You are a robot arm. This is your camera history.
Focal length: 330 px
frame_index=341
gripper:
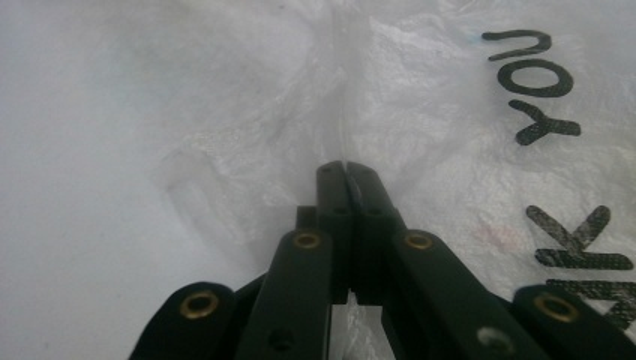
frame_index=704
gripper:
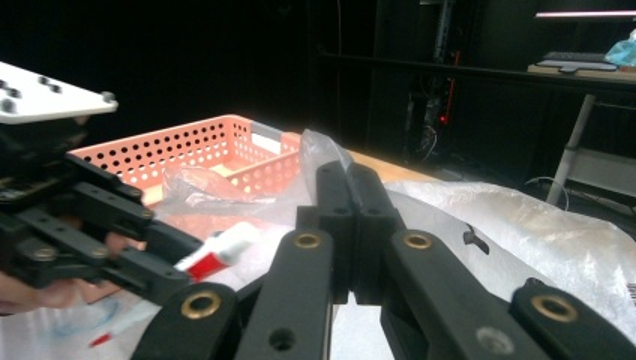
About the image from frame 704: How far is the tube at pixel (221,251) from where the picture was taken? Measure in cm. Maybe 17.2 centimetres.
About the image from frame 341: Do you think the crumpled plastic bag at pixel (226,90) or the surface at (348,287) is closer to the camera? The nearer one is the surface at (348,287).
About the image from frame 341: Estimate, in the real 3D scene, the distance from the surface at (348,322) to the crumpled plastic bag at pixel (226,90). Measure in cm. 10.5 centimetres or so.
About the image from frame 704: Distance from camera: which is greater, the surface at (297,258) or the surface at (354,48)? The more distant is the surface at (354,48).
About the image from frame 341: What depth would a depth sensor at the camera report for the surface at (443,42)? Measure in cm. It's 14.9 centimetres away.
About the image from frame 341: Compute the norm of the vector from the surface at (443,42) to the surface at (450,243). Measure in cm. The distance is about 10.2 centimetres.
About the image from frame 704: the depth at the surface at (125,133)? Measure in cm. Roughly 105.8 centimetres.
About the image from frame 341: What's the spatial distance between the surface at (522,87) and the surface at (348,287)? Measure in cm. My estimate is 10.8 centimetres.
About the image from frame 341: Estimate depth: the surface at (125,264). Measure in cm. Maybe 10.2 centimetres.
